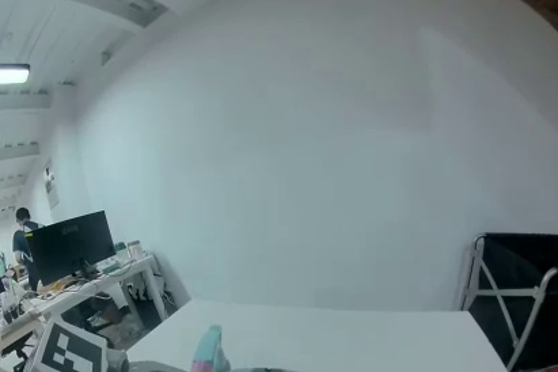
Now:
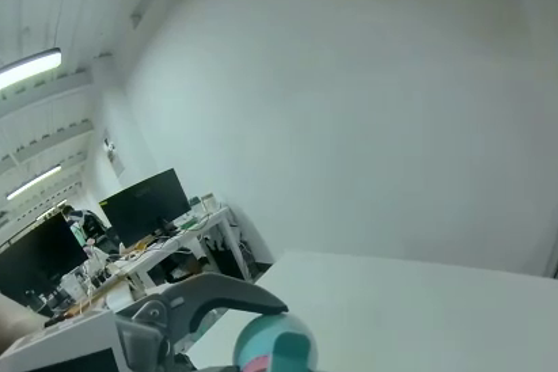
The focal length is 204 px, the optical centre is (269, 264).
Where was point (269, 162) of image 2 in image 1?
[195, 217]
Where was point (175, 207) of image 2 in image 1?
[100, 249]
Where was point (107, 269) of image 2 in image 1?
[22, 305]
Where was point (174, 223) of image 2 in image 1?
[96, 266]
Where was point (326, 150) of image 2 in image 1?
[246, 210]
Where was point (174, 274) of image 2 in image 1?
[92, 322]
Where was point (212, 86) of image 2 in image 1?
[154, 139]
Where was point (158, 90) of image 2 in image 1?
[106, 132]
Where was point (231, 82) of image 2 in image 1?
[171, 139]
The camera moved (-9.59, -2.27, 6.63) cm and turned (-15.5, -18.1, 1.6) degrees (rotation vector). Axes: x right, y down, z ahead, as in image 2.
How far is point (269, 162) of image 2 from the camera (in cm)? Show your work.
Same point in image 1: (195, 217)
Lens distortion: too large to triangulate
Depth ≈ 126.4 cm
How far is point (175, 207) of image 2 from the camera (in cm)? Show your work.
Same point in image 1: (100, 249)
Lens distortion: too large to triangulate
Depth ≈ 146.0 cm
